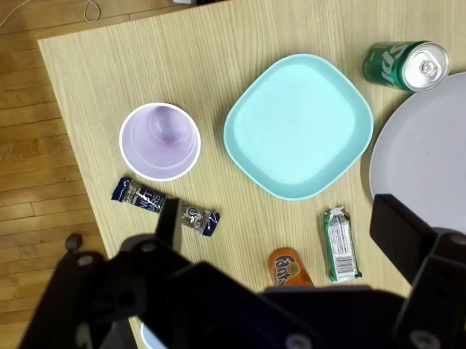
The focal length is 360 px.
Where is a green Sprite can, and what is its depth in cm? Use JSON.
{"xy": [391, 66], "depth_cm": 42.3}
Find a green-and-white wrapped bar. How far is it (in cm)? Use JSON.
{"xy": [341, 244], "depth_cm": 55.1}
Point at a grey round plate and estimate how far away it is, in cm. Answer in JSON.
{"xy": [444, 150], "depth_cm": 52.9}
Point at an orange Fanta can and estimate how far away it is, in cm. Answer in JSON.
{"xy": [289, 268], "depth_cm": 53.3}
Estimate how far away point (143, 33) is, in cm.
47.8
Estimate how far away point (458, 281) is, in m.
0.092
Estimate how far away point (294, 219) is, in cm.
56.6
